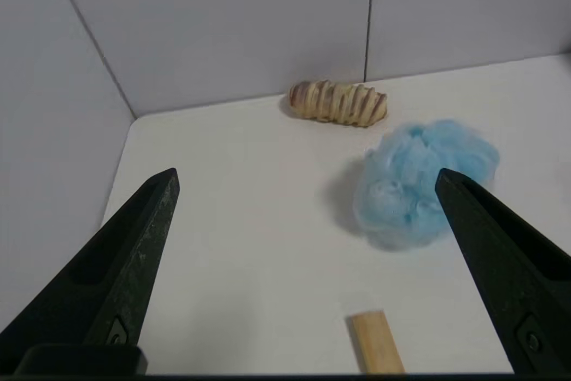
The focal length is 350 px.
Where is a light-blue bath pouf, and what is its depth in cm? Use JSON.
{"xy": [421, 184], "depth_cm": 31.7}
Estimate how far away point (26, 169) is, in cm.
34.6
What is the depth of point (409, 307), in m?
0.343
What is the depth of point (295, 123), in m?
0.522
